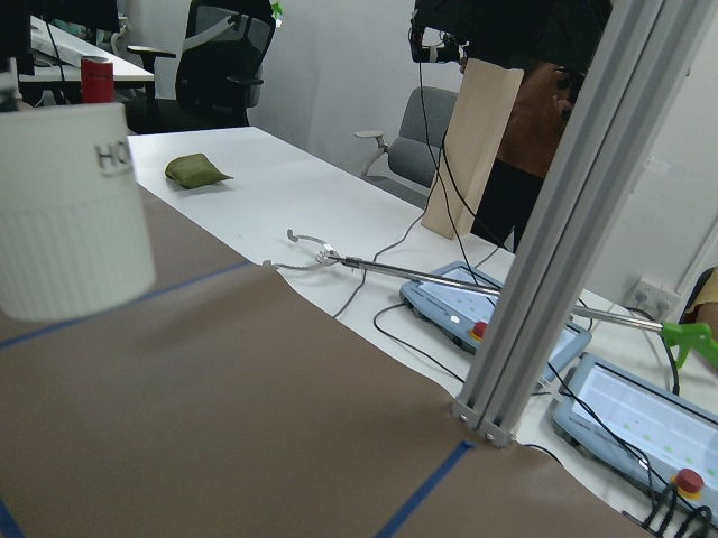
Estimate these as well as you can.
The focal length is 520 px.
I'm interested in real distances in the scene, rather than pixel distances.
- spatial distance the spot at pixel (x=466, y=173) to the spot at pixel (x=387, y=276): 33.4 centimeters
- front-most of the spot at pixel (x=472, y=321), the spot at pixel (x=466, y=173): The spot at pixel (x=472, y=321)
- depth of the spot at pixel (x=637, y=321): 91.3 centimeters
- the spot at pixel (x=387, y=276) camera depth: 103.1 centimeters
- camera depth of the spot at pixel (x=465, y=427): 55.8 centimeters
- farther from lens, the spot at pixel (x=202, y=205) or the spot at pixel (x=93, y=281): The spot at pixel (x=202, y=205)
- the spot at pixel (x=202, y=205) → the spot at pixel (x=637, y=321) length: 88.5 centimeters
